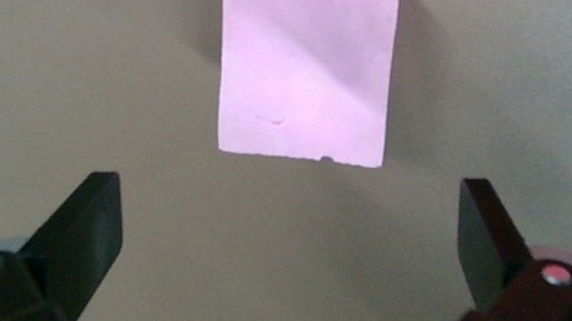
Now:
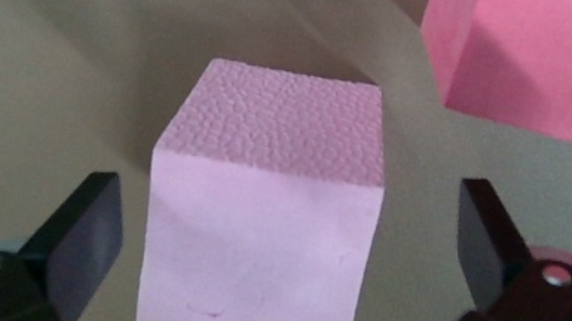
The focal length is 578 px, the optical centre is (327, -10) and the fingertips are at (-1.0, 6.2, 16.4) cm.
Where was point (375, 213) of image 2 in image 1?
[393, 19]
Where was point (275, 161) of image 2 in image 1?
out of view
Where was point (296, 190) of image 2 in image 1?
[333, 7]
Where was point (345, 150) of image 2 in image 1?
out of view
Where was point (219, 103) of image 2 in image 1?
out of view
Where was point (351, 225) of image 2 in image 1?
[376, 30]
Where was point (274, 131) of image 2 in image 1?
out of view
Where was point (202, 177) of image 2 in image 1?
[262, 3]
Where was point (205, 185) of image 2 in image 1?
[264, 10]
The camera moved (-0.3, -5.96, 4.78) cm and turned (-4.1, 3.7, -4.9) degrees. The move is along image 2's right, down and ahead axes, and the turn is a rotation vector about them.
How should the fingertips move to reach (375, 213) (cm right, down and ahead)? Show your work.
Match in image 1: (393, 19)
Lens distortion: small
With the camera's turn undone = (393, 19) rotated by (4.1, -3.7, 4.9) degrees = (354, -18)
Disparity in y = -18 - 213 = -231 px
Pixels from centre = -18 - (-10) = -8 px
Depth = (focal length × move down - pixels from centre × move ahead) / disparity = (578 × (-5.96) - (-8) × 4.78) / (-231) = (-3444.88 - (-38.24)) / (-231) = -3406.64 / (-231) = 14.7 cm
Right of the camera = (x - centre x) × depth / focal length = (375 - 327) × 14.7 / 578 = 1.2 cm
Down from the camera = (y - centre y) × depth / focal length = (213 - (-10)) × 14.7 / 578 = 5.7 cm
Offset = (right, down, depth) - fingertips = (1.2, 5.7, 14.7) - (-1.0, 6.2, 16.4) = (2.2, -0.5, -1.7) cm
Between the fingers? maybe
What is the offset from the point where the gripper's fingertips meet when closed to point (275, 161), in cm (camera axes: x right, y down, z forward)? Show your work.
Match in image 1: out of view, so can't triangulate
Depth by eye ≈ 15.0 cm
Right of the camera = (x - centre x) × depth / focal length = (275 - 327) × 15.0 / 578 = -1.3 cm
Down from the camera = (y - centre y) × depth / focal length = (161 - (-10)) × 15.0 / 578 = 4.4 cm
Offset = (right, down, depth) - fingertips = (-1.3, 4.4, 15.0) - (-1.0, 6.2, 16.4) = (-0.3, -1.8, -1.4) cm
Between the fingers? no
